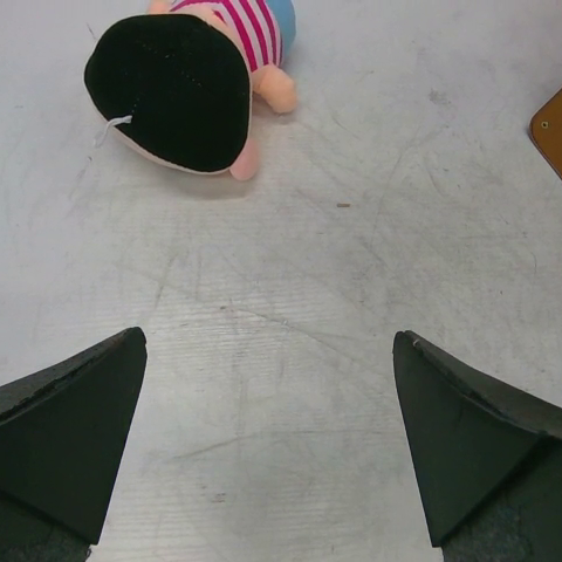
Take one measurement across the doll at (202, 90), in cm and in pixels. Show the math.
Physical span ≈ 14.6 cm
Edge pixels: (88, 90), (295, 90)
Span in pixels = 295 − 88 = 207 px
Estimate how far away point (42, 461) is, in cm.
8.8
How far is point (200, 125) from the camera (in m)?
0.29
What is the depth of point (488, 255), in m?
0.36
